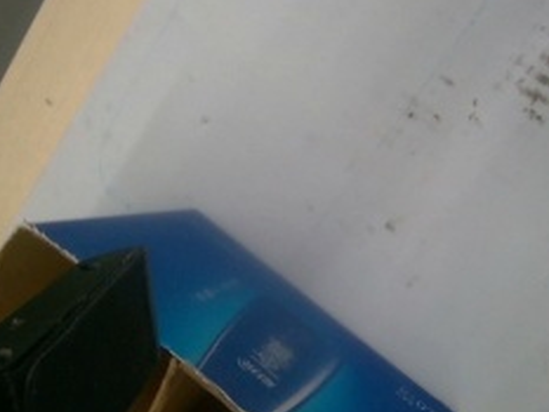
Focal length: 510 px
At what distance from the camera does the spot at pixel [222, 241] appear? roughly 36.6 centimetres
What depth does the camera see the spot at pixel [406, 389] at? roughly 33.0 centimetres
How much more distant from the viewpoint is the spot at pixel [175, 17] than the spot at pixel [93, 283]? roughly 30.6 centimetres
